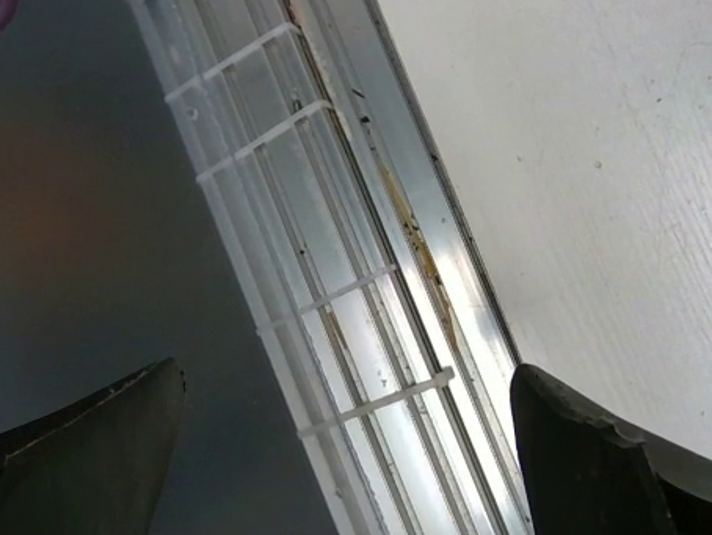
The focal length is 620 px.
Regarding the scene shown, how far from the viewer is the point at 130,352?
0.405 m

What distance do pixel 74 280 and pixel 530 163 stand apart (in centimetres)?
30.6

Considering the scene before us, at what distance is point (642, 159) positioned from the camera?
28.9 centimetres

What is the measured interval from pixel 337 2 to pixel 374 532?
303mm

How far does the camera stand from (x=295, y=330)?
1.185ft

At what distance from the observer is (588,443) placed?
96 mm

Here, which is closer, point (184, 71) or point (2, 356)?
point (184, 71)

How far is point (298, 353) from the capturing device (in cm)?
36.1

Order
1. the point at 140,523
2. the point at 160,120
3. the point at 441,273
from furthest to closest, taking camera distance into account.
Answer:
the point at 160,120 → the point at 441,273 → the point at 140,523

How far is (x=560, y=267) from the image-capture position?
304mm

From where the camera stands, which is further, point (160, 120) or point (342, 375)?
point (160, 120)

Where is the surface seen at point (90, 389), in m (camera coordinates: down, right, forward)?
(0.084, -0.183, 0.420)

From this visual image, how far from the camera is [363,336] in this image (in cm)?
34.7

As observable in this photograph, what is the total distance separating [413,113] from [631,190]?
0.119 meters

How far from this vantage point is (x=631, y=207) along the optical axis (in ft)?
0.955

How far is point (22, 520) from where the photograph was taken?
3.22 inches

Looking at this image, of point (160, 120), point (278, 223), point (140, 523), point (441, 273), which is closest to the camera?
point (140, 523)

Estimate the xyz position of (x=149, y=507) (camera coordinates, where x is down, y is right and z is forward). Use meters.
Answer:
(0.051, -0.044, 0.129)

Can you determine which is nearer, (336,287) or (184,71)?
(336,287)

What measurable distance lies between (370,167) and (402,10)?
0.082 metres

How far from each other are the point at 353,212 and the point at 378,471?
0.486ft

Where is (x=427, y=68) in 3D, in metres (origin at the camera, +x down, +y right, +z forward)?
(-0.103, 0.037, 0.326)

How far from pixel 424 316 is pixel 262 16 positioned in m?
0.197
